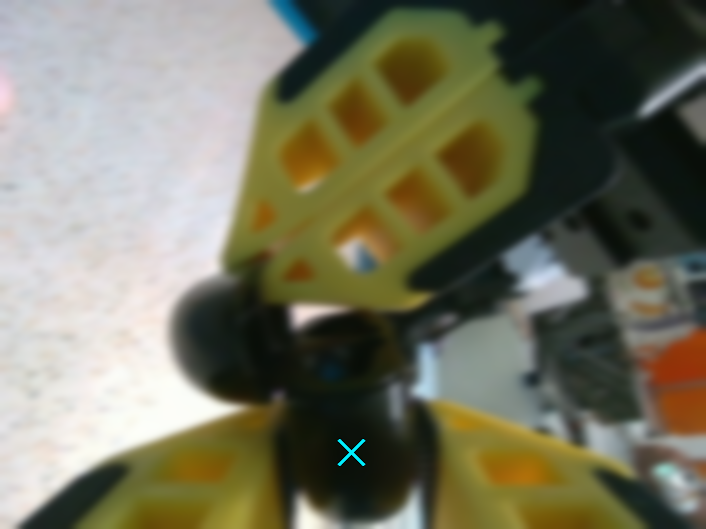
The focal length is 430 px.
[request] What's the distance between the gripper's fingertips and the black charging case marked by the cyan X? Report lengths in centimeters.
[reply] 2.1 cm
